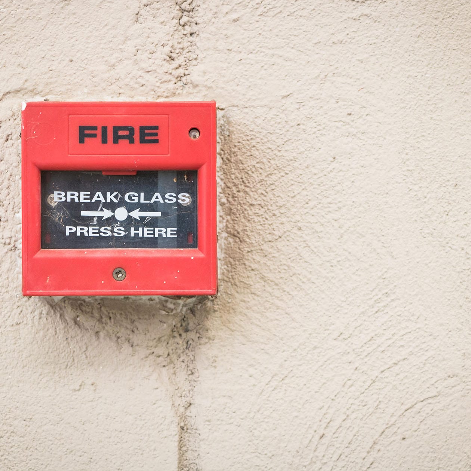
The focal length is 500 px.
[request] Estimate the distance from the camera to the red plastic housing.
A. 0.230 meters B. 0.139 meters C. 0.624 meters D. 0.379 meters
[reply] A
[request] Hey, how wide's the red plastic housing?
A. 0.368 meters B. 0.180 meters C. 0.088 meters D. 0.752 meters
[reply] C
